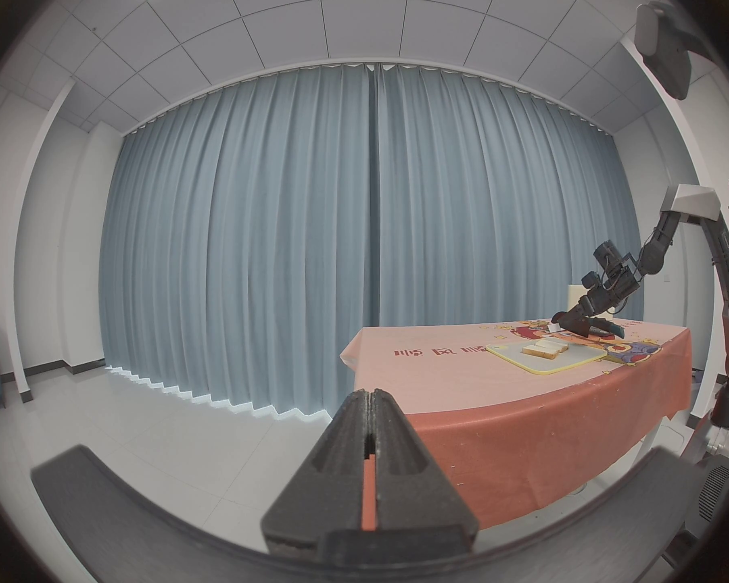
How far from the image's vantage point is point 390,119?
125.7cm

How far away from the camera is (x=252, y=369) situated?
1.310 metres

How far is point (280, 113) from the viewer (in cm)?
127.0

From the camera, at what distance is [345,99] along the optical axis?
1.260 metres

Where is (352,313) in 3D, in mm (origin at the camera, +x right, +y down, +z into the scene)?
(-74, 138, 1279)

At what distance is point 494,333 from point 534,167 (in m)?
1.578

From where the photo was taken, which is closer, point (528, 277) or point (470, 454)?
point (470, 454)

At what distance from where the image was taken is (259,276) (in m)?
1.311

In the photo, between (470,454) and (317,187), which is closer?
(470,454)

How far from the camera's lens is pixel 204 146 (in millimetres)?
1267

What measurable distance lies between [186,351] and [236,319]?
0.569m

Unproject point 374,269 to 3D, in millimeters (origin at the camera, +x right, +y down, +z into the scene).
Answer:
(65, -138, 1280)

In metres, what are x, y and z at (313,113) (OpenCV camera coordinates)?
(-0.385, -1.345, 1.245)

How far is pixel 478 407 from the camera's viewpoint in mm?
226

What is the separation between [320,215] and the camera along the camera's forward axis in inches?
50.60

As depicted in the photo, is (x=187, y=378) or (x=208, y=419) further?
(x=187, y=378)

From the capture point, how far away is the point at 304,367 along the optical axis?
1.300 meters

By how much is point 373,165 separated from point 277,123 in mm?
872

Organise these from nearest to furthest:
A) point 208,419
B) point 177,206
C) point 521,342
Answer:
point 521,342 < point 208,419 < point 177,206

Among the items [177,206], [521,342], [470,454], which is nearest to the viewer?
[470,454]

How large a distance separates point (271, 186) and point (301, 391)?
4.685 feet

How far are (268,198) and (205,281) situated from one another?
75.6 centimetres

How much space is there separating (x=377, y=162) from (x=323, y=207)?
483mm
